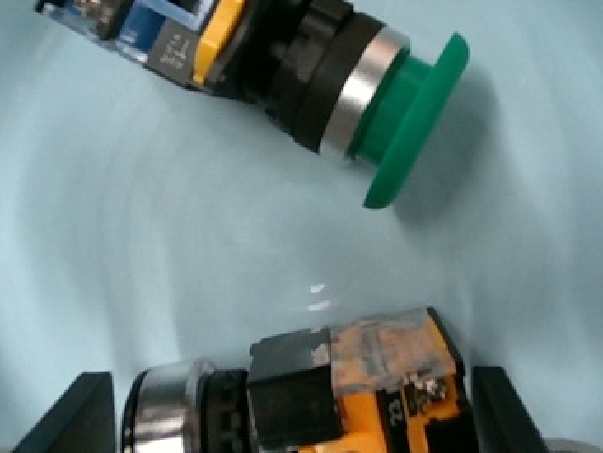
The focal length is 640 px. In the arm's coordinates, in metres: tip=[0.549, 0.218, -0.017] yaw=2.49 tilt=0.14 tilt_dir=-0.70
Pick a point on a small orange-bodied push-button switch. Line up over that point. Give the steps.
Small orange-bodied push-button switch: at (315, 434)
Where the gripper would land: (296, 384)
Offset right in the image ≈ 0.013 m
Offset up in the image ≈ 0.013 m (measured parallel to the ground, though from here the point appears below the landing spot)
Image right, in the arm's axes = (cos(yaw), sin(yaw)) = (cos(2.49), sin(2.49)) = (-0.795, 0.606)
Image up, in the arm's axes = (-sin(yaw), cos(yaw)) = (-0.606, -0.795)
Move = offset right · image right + offset up · image up = 0.013 · (-0.795, 0.606) + 0.013 · (-0.606, -0.795) = (-0.018, -0.002) m
Goal = tip + move = (0.549, 0.218) + (-0.018, -0.002) = (0.531, 0.216) m
Distance to move = √((-0.018)² + (-0.002)²) = 0.018 m
Lined up before the move (within 0.02 m)? 0.018 < 0.02, so yes
